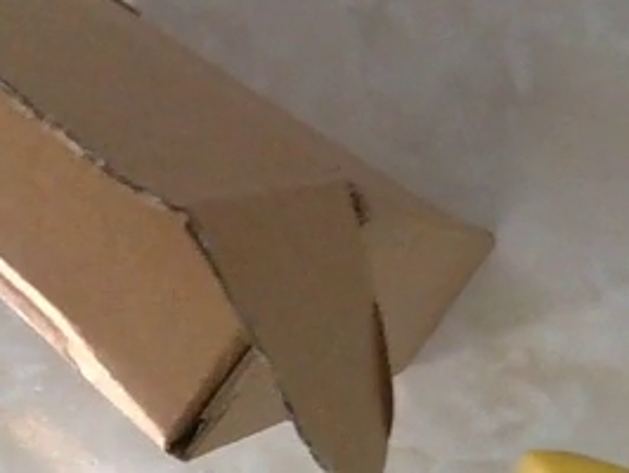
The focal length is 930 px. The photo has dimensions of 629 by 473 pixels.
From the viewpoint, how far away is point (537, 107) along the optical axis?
28.4cm

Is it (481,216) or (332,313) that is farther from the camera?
(481,216)

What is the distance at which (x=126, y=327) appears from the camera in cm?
14.8

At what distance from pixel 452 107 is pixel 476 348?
0.074m

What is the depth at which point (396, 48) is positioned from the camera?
0.298m

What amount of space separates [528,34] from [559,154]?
38 mm

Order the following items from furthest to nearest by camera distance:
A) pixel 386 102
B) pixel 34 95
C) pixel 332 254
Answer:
pixel 386 102 > pixel 332 254 > pixel 34 95

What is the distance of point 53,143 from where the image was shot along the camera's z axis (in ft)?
0.504

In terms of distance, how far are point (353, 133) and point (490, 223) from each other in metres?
0.052

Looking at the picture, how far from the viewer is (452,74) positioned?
292 mm

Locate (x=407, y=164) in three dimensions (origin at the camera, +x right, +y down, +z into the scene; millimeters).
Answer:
(29, -23, 295)

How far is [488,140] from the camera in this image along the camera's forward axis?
0.288 meters

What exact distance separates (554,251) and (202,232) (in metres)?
0.200

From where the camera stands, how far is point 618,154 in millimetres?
276

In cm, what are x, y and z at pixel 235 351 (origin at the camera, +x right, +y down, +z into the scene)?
(-1.2, 1.7, 14.5)

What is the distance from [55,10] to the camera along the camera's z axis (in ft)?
0.487

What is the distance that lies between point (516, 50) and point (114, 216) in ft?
0.572

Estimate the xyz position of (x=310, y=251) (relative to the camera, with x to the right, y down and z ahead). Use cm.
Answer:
(-0.1, 0.2, 12.3)

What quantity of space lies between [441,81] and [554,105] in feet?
0.115

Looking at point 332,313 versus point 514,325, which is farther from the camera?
point 514,325

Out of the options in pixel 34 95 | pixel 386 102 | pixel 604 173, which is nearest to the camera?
pixel 34 95

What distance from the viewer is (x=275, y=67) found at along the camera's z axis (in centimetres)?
31.0
